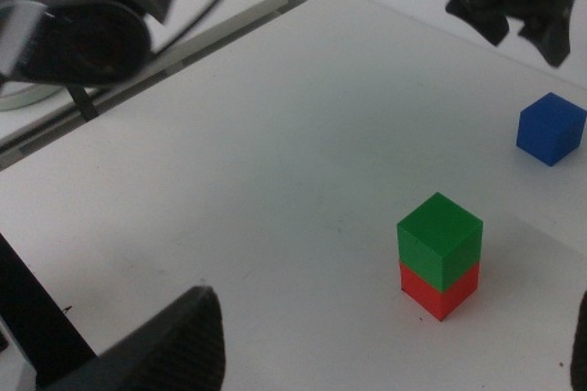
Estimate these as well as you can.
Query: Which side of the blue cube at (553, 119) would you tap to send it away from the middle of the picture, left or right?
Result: left
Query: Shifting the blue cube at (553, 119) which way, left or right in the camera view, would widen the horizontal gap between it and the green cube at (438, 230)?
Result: right
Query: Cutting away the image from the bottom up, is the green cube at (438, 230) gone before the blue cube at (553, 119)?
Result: yes
